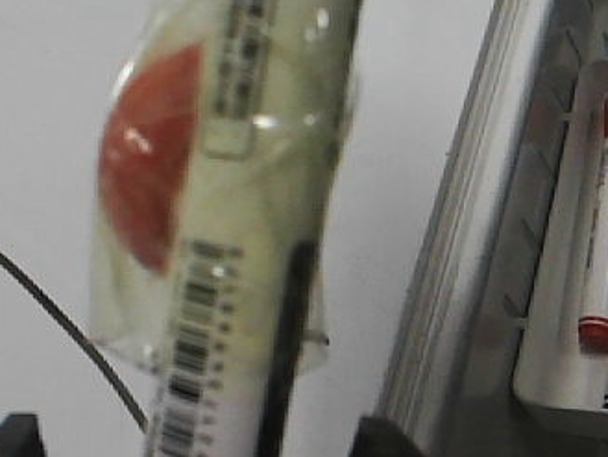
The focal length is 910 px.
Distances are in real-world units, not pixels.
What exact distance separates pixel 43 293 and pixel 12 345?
16 mm

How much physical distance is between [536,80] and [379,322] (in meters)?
0.110

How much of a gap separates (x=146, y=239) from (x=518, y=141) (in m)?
0.214

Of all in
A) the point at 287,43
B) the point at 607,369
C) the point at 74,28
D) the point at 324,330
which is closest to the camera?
the point at 287,43

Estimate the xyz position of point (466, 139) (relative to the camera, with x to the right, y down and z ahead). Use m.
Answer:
(0.050, -0.027, 0.290)

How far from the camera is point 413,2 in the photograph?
1.013 feet

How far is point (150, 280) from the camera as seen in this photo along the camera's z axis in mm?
102

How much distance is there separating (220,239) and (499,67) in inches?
9.16

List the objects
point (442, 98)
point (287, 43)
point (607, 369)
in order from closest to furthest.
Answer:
point (287, 43)
point (442, 98)
point (607, 369)

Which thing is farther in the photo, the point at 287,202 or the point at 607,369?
the point at 607,369

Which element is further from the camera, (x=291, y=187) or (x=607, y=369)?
(x=607, y=369)

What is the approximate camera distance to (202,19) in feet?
0.302

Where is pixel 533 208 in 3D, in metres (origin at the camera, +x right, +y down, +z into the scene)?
(0.106, -0.010, 0.445)

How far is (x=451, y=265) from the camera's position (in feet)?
0.885

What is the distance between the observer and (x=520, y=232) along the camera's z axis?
43.1 cm

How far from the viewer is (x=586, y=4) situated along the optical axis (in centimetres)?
53.3

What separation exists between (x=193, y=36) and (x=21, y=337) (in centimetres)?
15.5

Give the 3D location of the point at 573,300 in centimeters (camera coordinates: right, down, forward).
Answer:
(12.1, 3.3, 43.4)

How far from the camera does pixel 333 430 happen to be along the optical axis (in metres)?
0.240

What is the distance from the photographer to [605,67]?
1.652ft

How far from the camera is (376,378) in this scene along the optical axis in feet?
0.818

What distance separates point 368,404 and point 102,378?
0.232ft

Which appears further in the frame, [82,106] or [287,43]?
[82,106]
